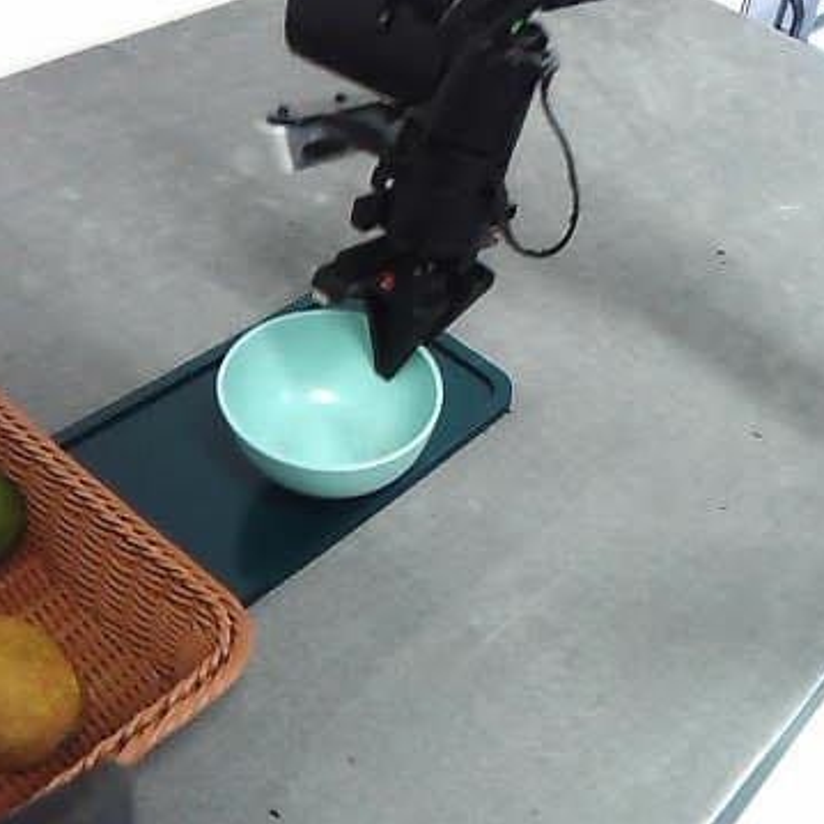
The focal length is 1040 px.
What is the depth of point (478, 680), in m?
0.544
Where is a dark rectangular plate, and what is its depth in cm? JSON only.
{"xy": [161, 446], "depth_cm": 61.6}
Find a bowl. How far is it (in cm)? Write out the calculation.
Location: (333, 430)
Endpoints: (230, 348), (419, 453)
Size in the image = sqrt((419 - 230)**2 + (453 - 348)**2) = 216 px
Actual size ~ 12.3 cm
Depth = focal length * actual size / size in the image = 1040 * 12.3 / 216 = 59.2 cm
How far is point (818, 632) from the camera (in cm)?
59.5
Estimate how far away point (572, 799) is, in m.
0.509
